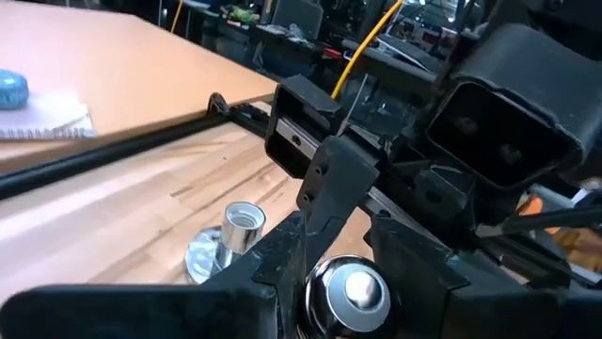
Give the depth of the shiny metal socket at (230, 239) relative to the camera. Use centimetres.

roughly 29.6 cm

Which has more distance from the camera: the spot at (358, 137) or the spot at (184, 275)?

the spot at (184, 275)

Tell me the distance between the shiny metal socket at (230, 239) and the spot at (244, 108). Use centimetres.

roughly 43.4 cm

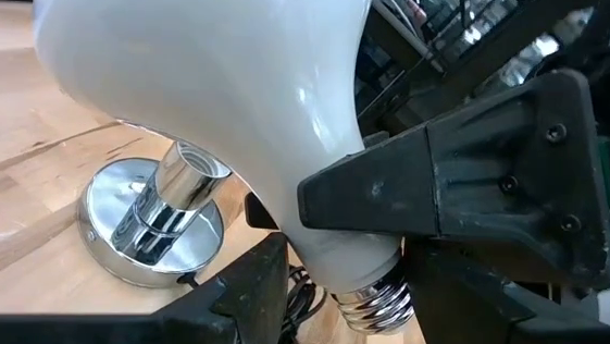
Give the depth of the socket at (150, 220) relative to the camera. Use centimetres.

roughly 22.5 cm

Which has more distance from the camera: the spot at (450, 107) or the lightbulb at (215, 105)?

the spot at (450, 107)

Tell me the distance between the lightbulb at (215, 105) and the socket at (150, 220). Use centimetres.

roughly 15.5 cm

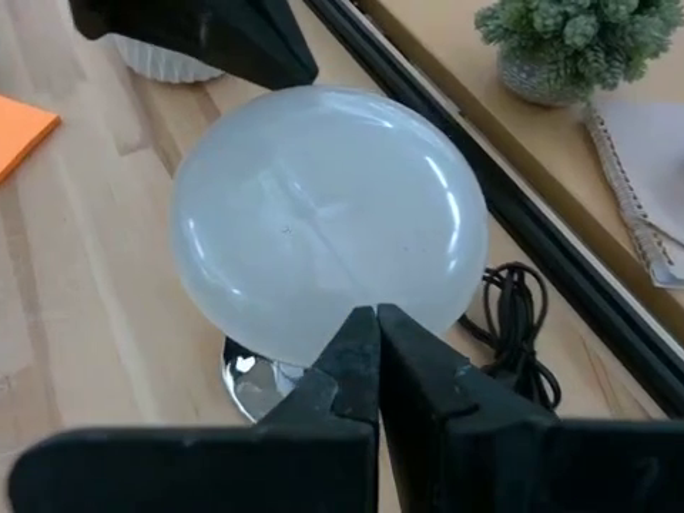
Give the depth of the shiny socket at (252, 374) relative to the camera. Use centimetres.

roughly 27.0 cm

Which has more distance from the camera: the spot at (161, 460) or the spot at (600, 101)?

the spot at (600, 101)

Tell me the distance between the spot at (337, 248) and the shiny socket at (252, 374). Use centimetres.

roughly 16.0 cm

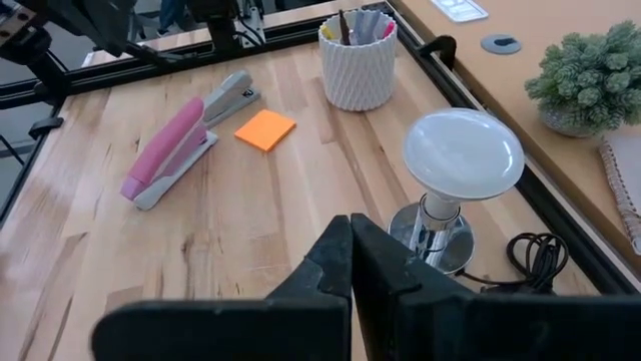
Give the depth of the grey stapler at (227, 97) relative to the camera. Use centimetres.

roughly 56.5 cm

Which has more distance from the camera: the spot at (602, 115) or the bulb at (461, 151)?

the spot at (602, 115)

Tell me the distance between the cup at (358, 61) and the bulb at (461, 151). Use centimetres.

roughly 27.1 cm

